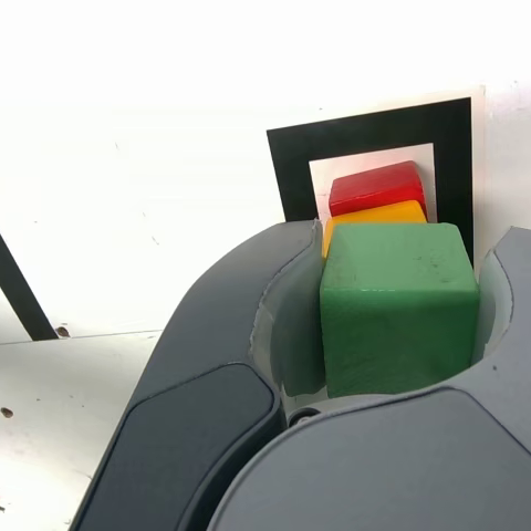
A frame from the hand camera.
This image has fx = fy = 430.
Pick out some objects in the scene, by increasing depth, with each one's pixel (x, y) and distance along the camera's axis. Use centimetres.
- yellow block: [410, 211]; 17.3 cm
- red block: [401, 181]; 18.6 cm

